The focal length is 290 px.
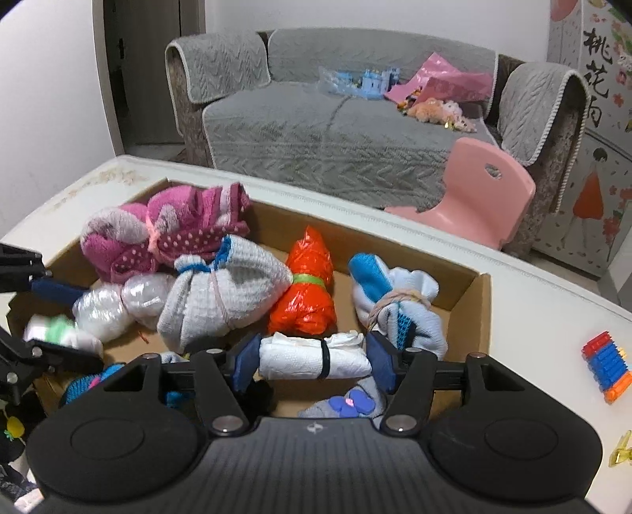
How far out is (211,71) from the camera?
1.020m

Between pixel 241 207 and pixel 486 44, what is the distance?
147.8 centimetres

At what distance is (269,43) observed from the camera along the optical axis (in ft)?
4.070

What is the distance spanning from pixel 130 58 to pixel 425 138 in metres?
2.283

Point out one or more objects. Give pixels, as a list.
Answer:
- black band (325,359)

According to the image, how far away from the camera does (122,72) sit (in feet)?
5.331

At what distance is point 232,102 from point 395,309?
1238 millimetres

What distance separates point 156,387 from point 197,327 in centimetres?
10.3

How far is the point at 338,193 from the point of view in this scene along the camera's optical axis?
1013 mm

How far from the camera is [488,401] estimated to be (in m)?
0.055

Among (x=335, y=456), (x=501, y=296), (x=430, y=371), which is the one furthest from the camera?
(x=501, y=296)

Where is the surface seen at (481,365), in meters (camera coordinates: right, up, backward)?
(0.053, -0.030, -0.078)

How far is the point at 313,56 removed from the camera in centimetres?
120.1

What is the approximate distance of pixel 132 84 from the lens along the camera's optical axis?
5.520 feet

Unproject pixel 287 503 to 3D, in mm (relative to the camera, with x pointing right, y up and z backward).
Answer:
(-4, -35, -33)

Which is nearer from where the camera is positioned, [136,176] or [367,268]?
[367,268]

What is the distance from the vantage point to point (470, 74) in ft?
2.636

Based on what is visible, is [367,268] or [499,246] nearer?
[367,268]
